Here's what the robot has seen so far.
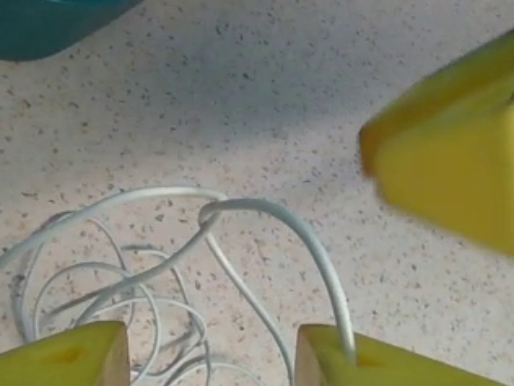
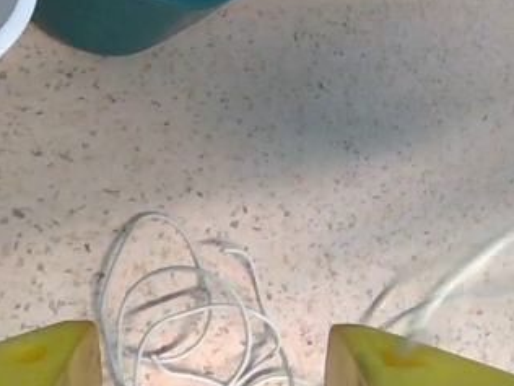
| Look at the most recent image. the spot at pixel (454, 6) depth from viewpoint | 480 mm |
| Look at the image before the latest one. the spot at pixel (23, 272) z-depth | 243 mm |
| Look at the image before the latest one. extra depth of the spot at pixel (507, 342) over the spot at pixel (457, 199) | 256 mm |
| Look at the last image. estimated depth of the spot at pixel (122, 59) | 283 mm |
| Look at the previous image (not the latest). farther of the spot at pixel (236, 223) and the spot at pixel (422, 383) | the spot at pixel (236, 223) |
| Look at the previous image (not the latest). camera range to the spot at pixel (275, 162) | 344 mm |
